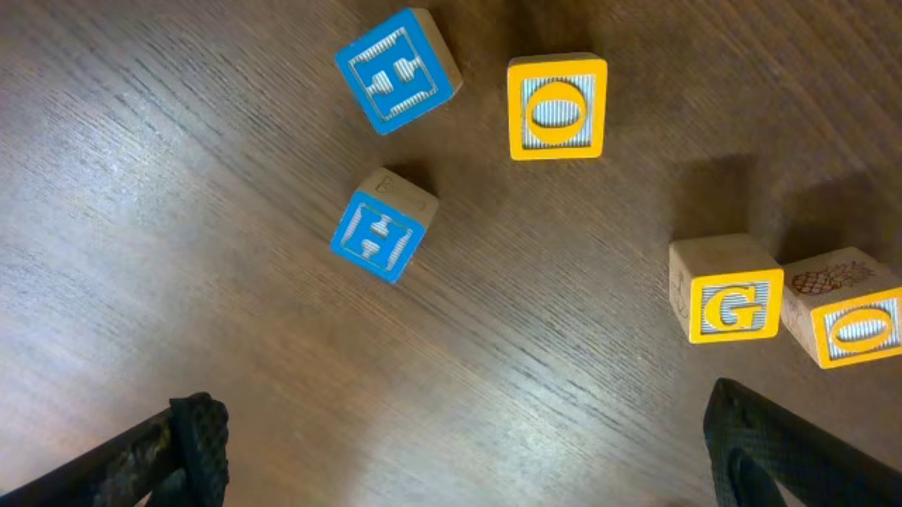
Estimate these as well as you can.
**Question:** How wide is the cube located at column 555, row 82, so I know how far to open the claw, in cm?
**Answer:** 3.0 centimetres

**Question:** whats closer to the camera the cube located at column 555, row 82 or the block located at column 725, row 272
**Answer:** The cube

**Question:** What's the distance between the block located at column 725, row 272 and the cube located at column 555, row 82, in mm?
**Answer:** 92 millimetres

